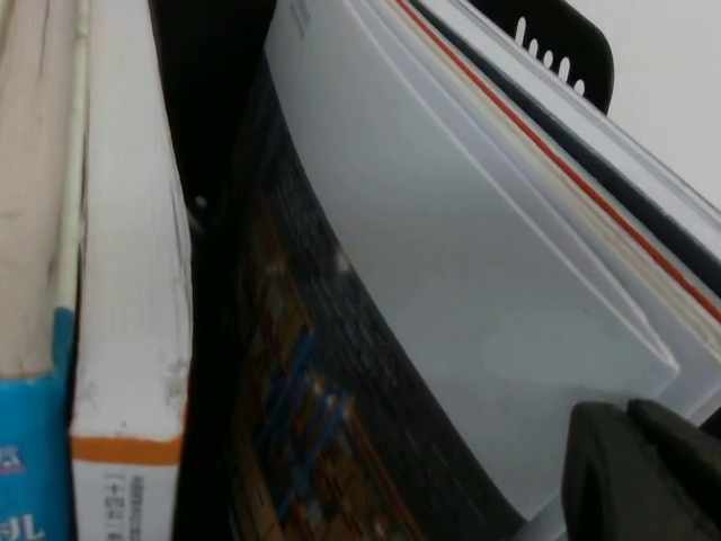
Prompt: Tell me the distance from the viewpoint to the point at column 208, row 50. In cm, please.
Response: 27.1

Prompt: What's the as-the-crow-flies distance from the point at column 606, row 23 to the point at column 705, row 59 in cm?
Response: 7.3

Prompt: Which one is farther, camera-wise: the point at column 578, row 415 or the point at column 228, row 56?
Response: point at column 228, row 56

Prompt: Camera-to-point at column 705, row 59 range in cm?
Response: 38.5

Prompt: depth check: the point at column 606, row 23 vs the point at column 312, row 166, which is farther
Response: point at column 606, row 23

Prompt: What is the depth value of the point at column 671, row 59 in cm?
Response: 37.9

